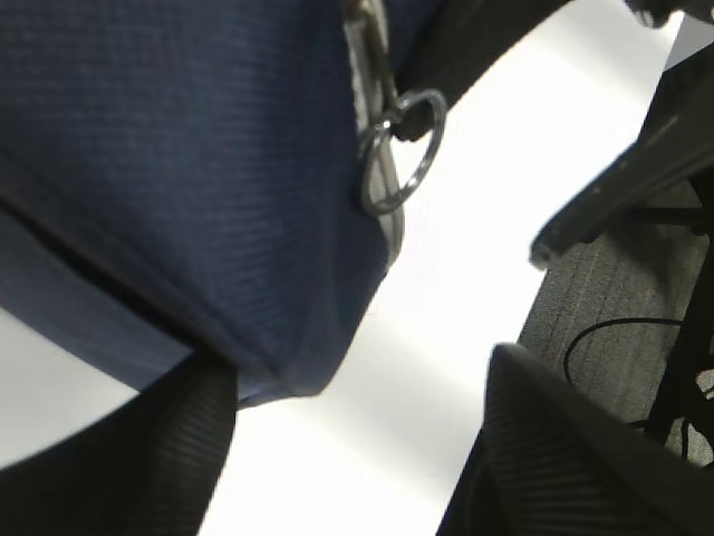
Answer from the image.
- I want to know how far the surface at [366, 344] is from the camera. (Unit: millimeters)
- 274 mm or so.
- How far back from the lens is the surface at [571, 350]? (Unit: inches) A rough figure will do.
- Maybe 46 in.
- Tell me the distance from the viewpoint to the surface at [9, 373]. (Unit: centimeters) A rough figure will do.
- 22 cm or so.
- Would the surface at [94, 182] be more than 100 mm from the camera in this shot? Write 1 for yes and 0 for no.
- 0
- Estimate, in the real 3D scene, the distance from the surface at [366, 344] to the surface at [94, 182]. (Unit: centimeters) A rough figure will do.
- 22 cm or so.
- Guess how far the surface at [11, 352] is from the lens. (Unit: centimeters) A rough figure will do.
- Somewhere near 22 cm.
